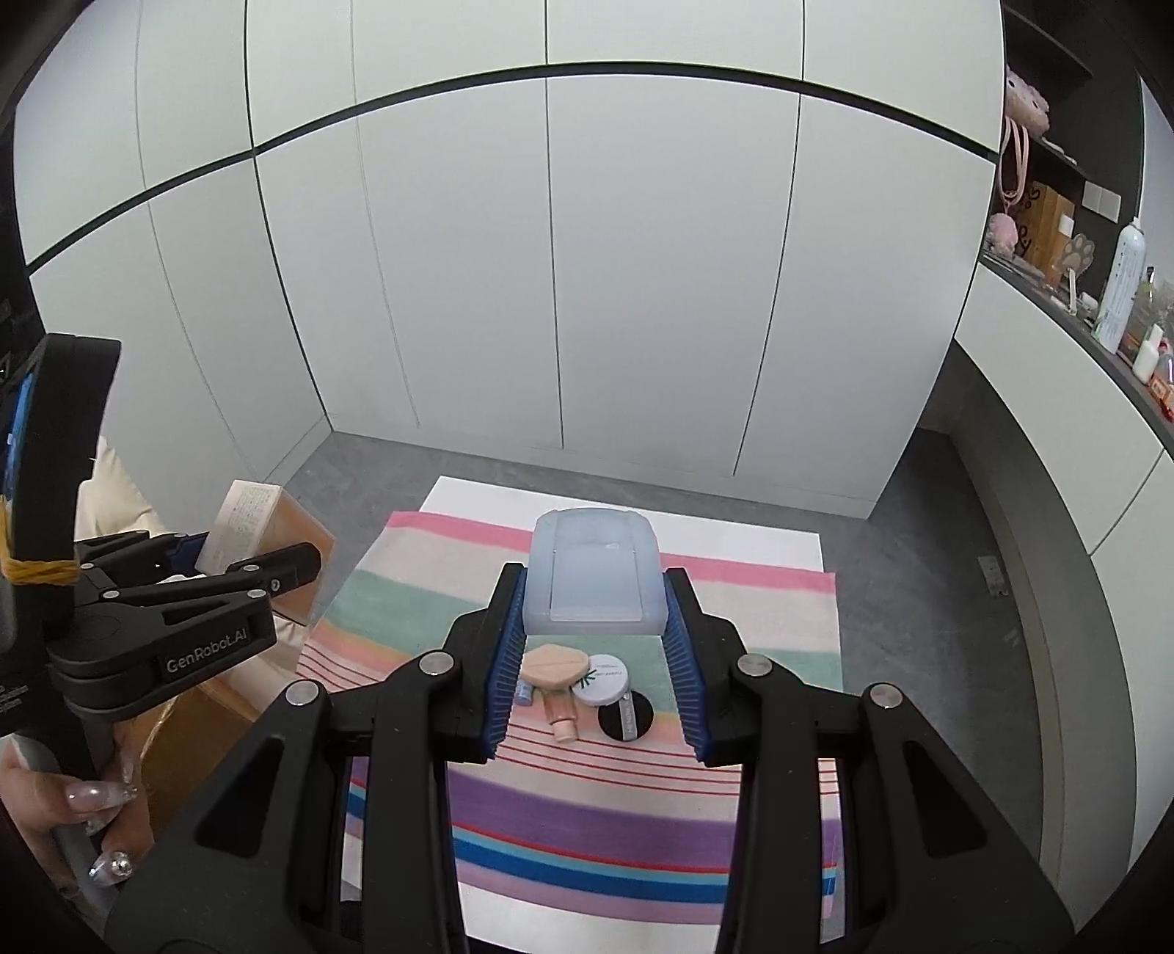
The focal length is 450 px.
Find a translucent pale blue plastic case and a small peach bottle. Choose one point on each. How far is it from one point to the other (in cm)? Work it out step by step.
Translucent pale blue plastic case: at (592, 572), depth ≈ 11.0 cm
Small peach bottle: at (561, 715), depth ≈ 37.8 cm
Gap across the image ≈ 21.2 cm
Depth gap = 37.8 − 11.0 = 26.8 cm
Total distance = √(gap across the image² + depth gap²) = √(21.2² + 26.8²) = 34.2 cm
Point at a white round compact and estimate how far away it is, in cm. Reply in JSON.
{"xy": [602, 678], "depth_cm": 40.1}
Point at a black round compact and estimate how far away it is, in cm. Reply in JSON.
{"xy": [625, 715], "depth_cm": 37.9}
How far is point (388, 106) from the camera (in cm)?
69.3
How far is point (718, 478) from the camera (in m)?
1.183
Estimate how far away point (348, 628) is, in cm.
45.2
